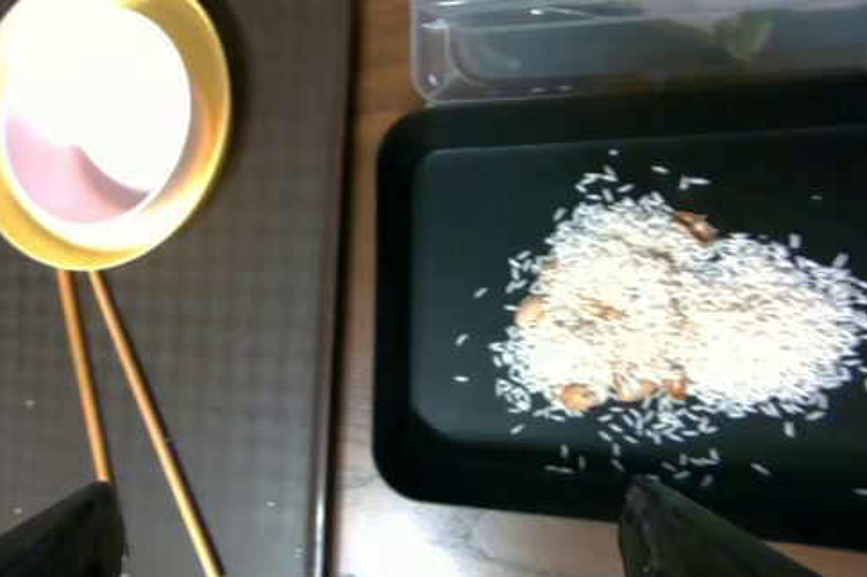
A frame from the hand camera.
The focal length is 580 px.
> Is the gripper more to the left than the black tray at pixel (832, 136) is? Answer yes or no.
Yes.
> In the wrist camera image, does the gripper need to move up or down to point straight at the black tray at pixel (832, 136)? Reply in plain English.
For pointing at the black tray at pixel (832, 136), the required shift in the wrist image is up.
